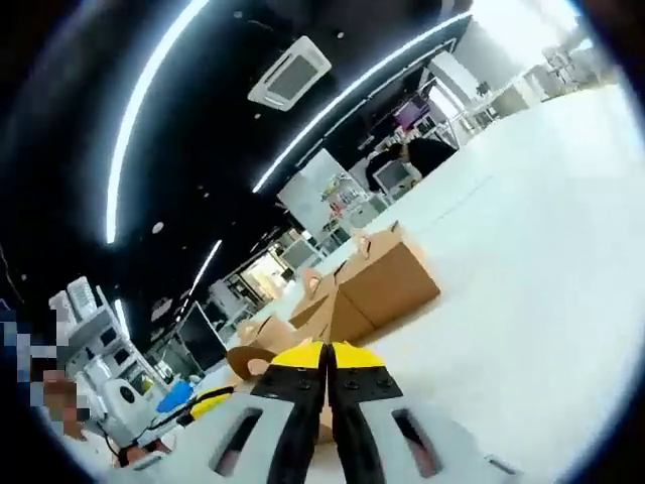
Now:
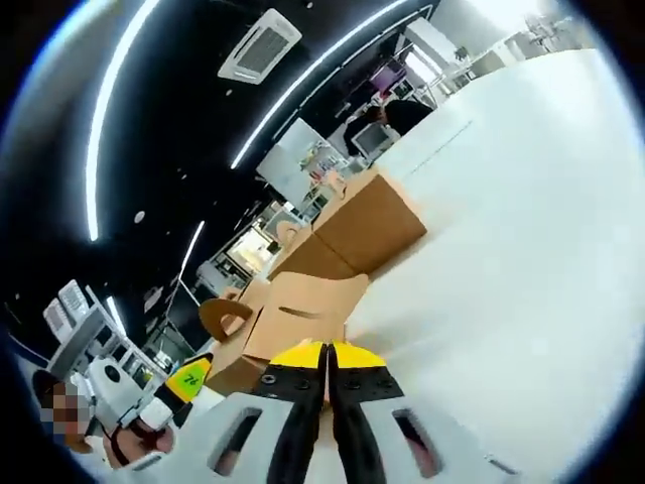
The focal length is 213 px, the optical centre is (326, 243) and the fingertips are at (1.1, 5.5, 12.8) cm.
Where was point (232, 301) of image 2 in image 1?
[258, 346]
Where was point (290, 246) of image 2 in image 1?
[314, 295]
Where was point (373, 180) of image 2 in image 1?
[396, 247]
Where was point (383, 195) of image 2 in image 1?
[403, 259]
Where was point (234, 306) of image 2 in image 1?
[261, 351]
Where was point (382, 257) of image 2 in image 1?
[397, 313]
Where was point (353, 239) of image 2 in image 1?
[372, 294]
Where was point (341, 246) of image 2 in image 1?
[360, 299]
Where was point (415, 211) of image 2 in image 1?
[431, 272]
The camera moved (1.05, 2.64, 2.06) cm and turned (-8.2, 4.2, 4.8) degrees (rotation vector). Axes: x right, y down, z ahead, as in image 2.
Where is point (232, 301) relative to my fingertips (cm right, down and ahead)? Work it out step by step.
Match in image 1: (258, 346)
Lens distortion: too large to triangulate
Depth by eye ≈ 16.4 cm
Right of the camera ≈ -8.0 cm
Down from the camera ≈ 4.9 cm
Offset = (right, down, depth) − fingertips = (-8.0, 4.9, 16.4) − (1.1, 5.5, 12.8) = (-9.1, -0.6, 3.6) cm
Between the fingers? no
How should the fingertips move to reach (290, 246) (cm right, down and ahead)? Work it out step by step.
Match in image 1: (314, 295)
Lens distortion: too large to triangulate
Depth by eye ≈ 27.5 cm
Right of the camera = (x − centre x) × depth / focal length = (290 − 326) × 27.5 / 213 = -4.6 cm
Down from the camera = (y − centre y) × depth / focal length = (246 − 243) × 27.5 / 213 = 0.4 cm
Offset = (right, down, depth) − fingertips = (-4.6, 0.4, 27.5) − (1.1, 5.5, 12.8) = (-5.7, -5.1, 14.7) cm
Between the fingers? no
